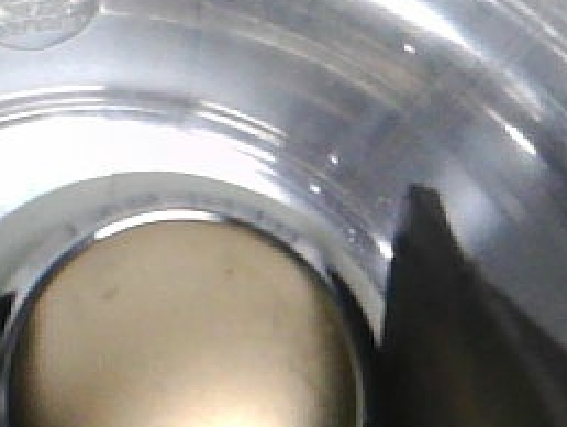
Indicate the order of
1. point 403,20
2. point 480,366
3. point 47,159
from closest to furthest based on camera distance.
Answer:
point 480,366 < point 403,20 < point 47,159

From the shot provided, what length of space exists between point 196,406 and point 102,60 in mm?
152

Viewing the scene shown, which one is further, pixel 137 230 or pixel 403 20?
pixel 403 20

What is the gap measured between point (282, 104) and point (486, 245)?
0.181 ft

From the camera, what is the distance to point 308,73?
0.779ft

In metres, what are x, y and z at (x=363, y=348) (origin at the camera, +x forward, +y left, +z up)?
(0.118, -0.008, -0.014)

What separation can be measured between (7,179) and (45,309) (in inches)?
5.96

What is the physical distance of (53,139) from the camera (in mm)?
259

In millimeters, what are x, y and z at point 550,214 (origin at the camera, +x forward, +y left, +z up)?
(218, -52, 0)

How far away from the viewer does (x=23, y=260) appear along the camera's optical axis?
118mm

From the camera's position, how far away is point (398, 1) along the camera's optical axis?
0.217 meters

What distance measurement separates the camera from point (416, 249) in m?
0.115

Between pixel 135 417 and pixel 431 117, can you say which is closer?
pixel 135 417

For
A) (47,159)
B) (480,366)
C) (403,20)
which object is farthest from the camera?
(47,159)

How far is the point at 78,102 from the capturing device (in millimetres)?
258

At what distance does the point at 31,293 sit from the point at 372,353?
0.037 metres

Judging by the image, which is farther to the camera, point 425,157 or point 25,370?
point 425,157

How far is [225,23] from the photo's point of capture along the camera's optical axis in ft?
0.766

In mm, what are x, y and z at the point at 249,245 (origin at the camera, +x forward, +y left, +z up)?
(117, 4, -3)

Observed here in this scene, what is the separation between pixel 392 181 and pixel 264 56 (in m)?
0.040

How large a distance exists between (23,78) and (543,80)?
0.116 metres

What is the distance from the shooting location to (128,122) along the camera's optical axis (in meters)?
0.262

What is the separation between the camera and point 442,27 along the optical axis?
0.216m
